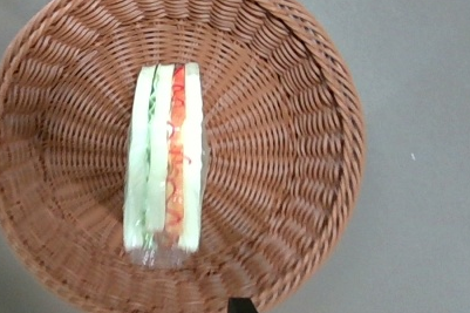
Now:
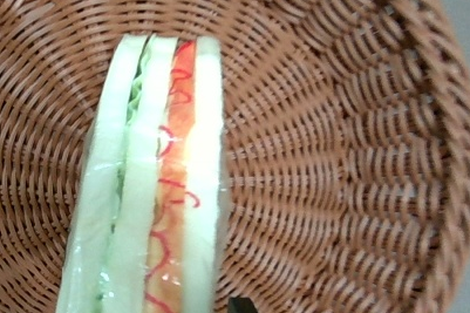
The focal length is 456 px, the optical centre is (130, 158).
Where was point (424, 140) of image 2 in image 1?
[329, 108]
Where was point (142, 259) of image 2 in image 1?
[163, 193]
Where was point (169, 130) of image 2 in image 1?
[172, 124]
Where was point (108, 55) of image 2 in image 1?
[134, 79]
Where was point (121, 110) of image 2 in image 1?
[145, 115]
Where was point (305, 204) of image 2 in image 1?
[268, 155]
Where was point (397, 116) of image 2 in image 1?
[313, 94]
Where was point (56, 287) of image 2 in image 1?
[120, 219]
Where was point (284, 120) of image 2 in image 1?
[247, 104]
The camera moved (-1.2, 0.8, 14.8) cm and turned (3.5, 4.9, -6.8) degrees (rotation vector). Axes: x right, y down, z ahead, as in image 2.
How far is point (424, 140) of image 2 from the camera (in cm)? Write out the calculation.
In image 1: (329, 108)
Lens distortion: small
Corrected for the turn = (329, 108) rotated by (-3.5, -4.9, 6.8) degrees = (286, 158)
Disparity in x = 286 - 424 = -138 px
Pixels from centre = 286 - 130 = 156 px
Depth = (focal length * move right - pixels from centre * move ahead) / disparity = (456 * (-1.2) - 156 * 14.8) / (-138) = (-547.2 - 2308.8) / (-138) = -2856 / (-138) = 20.7 cm
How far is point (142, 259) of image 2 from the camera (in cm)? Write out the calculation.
In image 1: (163, 193)
Lens distortion: small
Corrected for the turn = (163, 193) rotated by (-3.5, -4.9, 6.8) degrees = (118, 222)
Disparity in y = 222 - 259 = -37 px
Pixels from centre = 222 - 158 = 64 px
Depth = (focal length * move down - pixels from centre * move ahead) / disparity = (456 * 0.8 - 64 * 14.8) / (-37) = (364.8 - 947.2) / (-37) = -582.4 / (-37) = 15.7 cm
